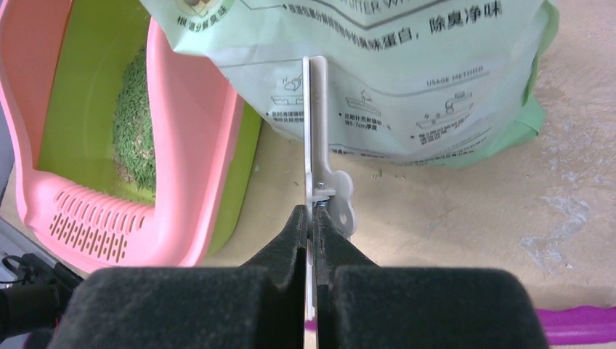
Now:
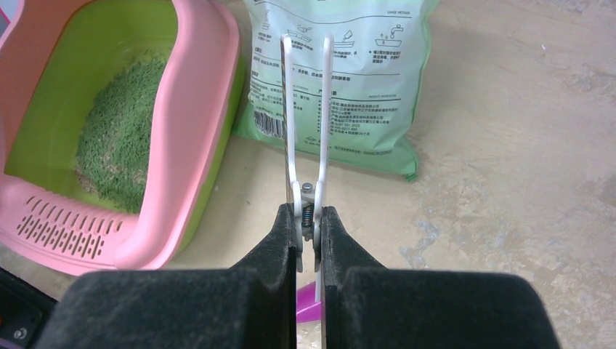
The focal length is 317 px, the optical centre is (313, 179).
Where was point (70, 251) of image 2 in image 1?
[96, 253]
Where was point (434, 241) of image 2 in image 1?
[580, 225]
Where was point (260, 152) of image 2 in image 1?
hidden
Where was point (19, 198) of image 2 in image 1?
[49, 195]
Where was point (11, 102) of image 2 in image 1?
[28, 88]
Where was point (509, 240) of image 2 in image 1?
out of view
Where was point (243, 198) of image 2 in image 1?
[290, 177]
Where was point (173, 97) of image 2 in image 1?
[170, 47]
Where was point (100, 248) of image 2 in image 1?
[124, 249]
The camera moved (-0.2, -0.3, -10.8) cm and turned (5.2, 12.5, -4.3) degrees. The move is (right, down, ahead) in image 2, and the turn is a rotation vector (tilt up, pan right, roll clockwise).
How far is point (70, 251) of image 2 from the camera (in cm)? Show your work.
Same point in image 1: (96, 253)
Lens distortion: small
Without the rotation = (96, 253) rotated by (-5.2, -12.5, 4.3) degrees = (-42, 280)
Shift in x = -42 − 70 = -112 px
Pixels from centre = -42 − 313 = -355 px
Depth = (focal length × move right − pixels from centre × move ahead) ÷ shift = (317 × (-0.2) − (-355) × (-10.8)) ÷ (-112) = (-63.4 − 3834) ÷ (-112) = -3897.4 ÷ (-112) = 34.8 cm
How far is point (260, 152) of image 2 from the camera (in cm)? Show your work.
Same point in image 1: hidden, so can't triangulate
Depth by eye ≈ 43.3 cm
